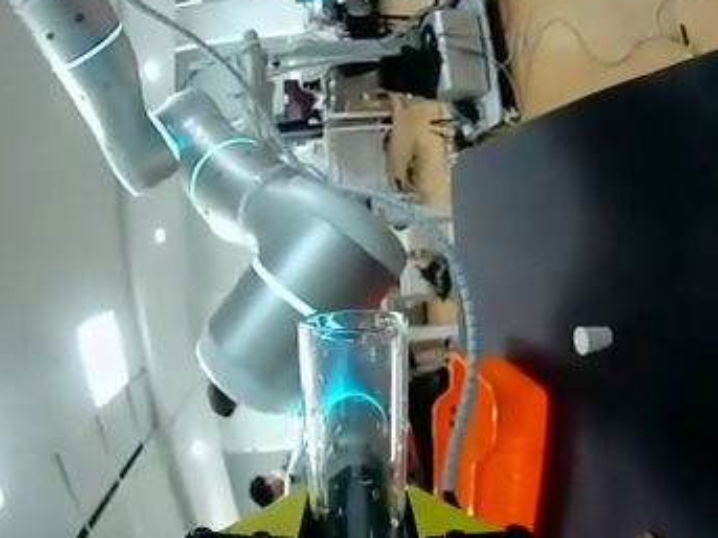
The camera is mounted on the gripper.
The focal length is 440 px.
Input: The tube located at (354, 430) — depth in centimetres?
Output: 9 cm
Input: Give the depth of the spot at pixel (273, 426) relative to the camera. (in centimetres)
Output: 537 cm
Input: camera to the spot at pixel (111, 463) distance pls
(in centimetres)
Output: 265 cm
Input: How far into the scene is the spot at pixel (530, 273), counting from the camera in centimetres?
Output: 45 cm
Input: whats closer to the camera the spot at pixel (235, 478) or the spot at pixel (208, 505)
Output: the spot at pixel (208, 505)
